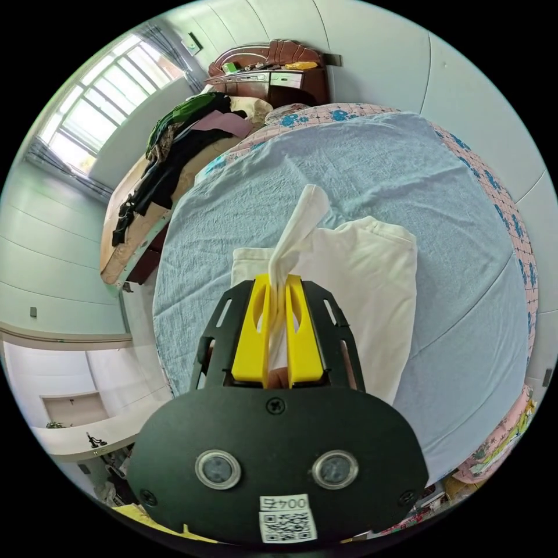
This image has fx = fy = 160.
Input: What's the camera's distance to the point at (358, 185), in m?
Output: Approximately 0.260 metres
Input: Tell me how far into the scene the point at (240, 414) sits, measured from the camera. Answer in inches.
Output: Approximately 1.6 inches
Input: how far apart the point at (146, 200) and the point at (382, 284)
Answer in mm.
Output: Approximately 1396 millimetres
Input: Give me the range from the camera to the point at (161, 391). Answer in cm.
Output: Approximately 113.4 centimetres
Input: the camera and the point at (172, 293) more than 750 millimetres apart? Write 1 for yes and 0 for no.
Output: 0
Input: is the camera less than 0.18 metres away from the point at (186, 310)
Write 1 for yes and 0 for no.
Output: 0
